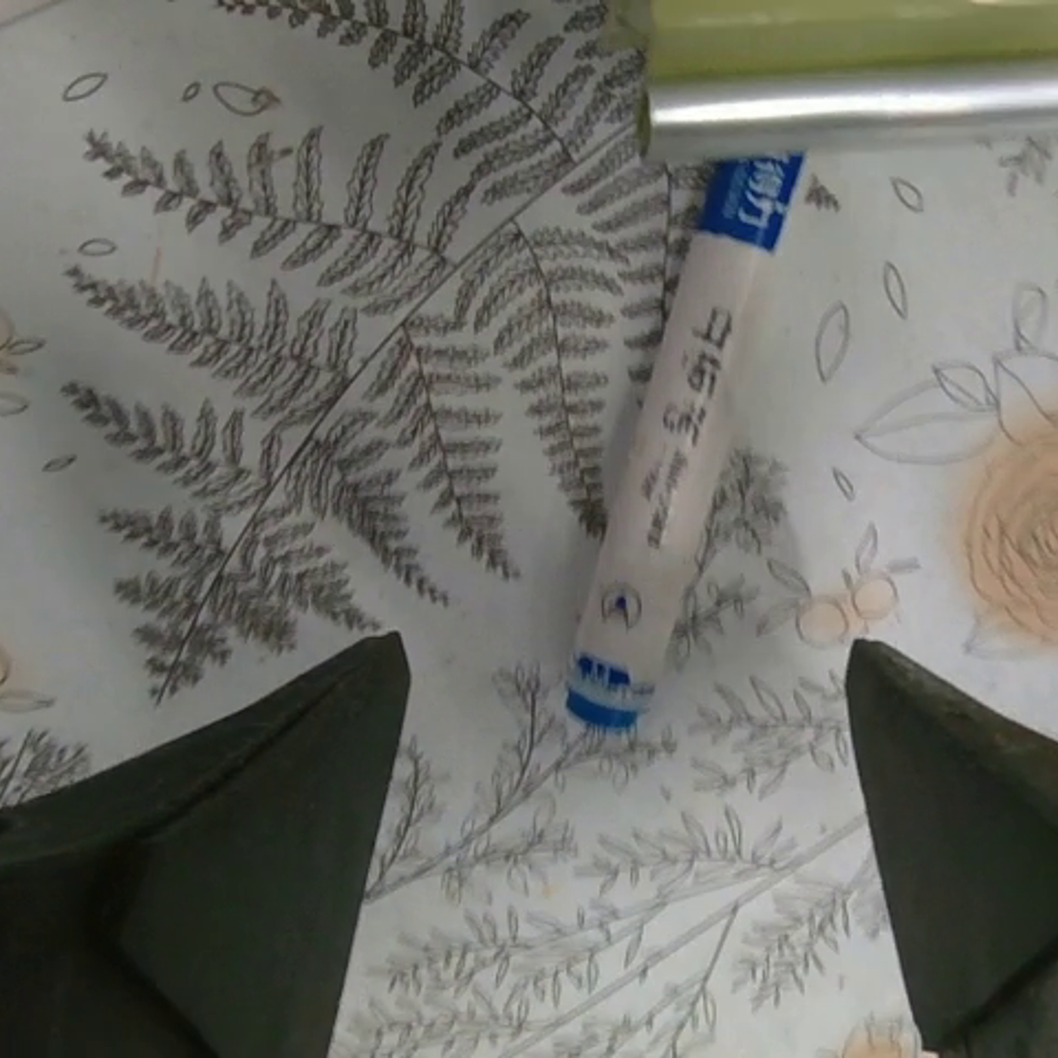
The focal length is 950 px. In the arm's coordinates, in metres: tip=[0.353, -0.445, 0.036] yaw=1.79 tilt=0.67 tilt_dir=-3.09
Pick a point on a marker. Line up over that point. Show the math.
Marker: pixel (642, 574)
Going straight down, the gripper lands at: (619, 646)
Gap right in the image ~ 0.004 m
Gap up in the image ~ 0.011 m
Image right, in the arm's axes = (cos(yaw), sin(yaw)) = (cos(1.79), sin(1.79)) = (-0.217, 0.976)
Image up, in the arm's axes = (-sin(yaw), cos(yaw)) = (-0.976, -0.217)
Move = gap right * image right + gap up * image up = 0.004 * (-0.217, 0.976) + 0.011 * (-0.976, -0.217) = (-0.012, 0.002) m
Target = tip + move = (0.353, -0.445) + (-0.012, 0.002) = (0.341, -0.443) m
Length of the move = sqrt((-0.012)**2 + 0.002**2) = 0.012 m
Already lined up (within 0.02 m)? 0.012 < 0.02, so yes
